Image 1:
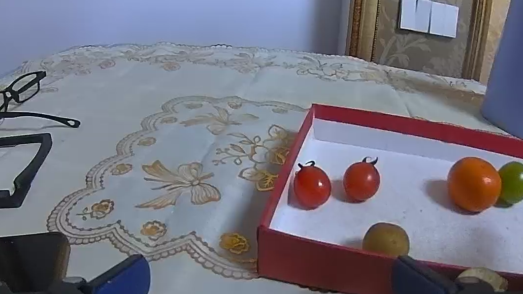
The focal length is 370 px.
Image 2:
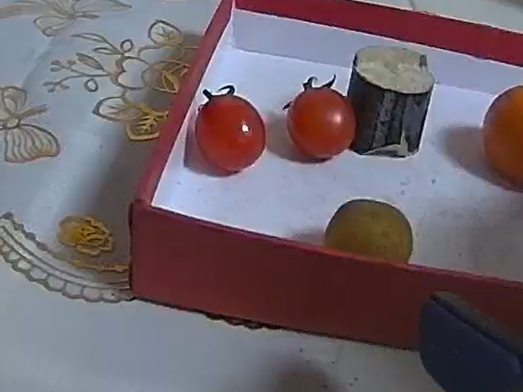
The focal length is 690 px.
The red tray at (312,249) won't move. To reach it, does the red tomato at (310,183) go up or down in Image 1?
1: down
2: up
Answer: 1: down
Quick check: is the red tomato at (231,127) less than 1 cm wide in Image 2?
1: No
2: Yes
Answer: 1: No
